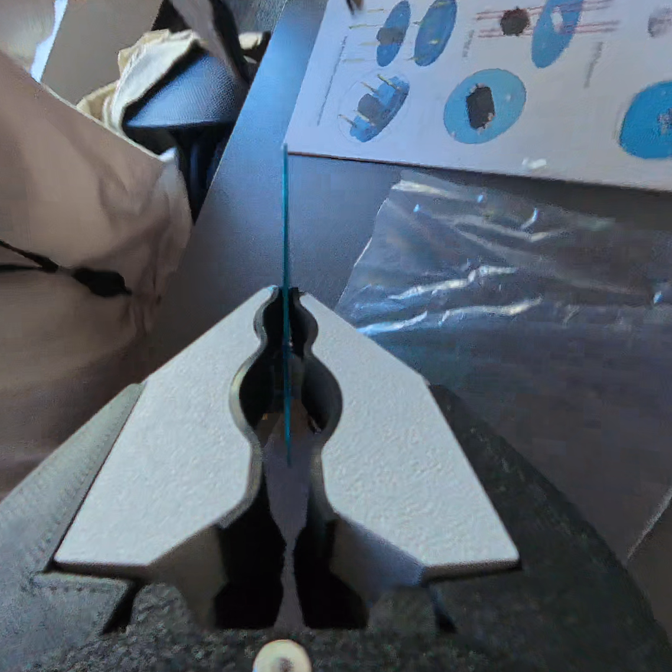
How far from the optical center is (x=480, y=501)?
74 millimetres

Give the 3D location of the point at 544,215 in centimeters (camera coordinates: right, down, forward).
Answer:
(9.7, -5.7, 24.1)

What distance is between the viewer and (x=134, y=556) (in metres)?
0.062

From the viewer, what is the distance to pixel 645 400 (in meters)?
0.213

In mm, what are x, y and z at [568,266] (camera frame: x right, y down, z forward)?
(105, -31, 233)

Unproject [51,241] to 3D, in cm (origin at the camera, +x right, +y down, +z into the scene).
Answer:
(-24.5, -8.0, 38.3)

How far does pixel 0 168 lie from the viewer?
34.3 cm

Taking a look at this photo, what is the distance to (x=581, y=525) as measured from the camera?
7.2cm

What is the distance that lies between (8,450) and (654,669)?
47.0cm

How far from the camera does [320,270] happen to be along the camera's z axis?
0.292m

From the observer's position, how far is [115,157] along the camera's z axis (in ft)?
1.403

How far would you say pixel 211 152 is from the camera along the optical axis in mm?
537

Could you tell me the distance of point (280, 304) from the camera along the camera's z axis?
13.3 cm
